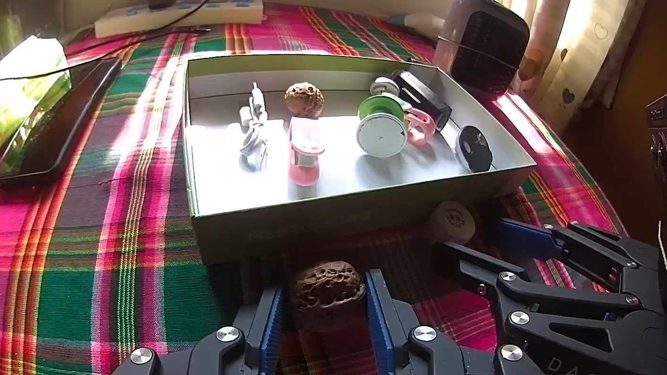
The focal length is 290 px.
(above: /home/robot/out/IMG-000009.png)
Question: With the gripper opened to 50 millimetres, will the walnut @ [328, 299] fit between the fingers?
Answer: Yes.

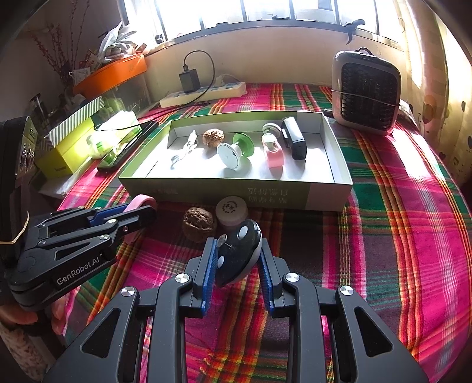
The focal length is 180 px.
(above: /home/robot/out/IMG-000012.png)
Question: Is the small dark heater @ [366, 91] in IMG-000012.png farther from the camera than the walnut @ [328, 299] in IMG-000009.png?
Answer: Yes.

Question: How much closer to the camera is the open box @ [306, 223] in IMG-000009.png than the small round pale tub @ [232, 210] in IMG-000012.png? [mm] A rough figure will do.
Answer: 21

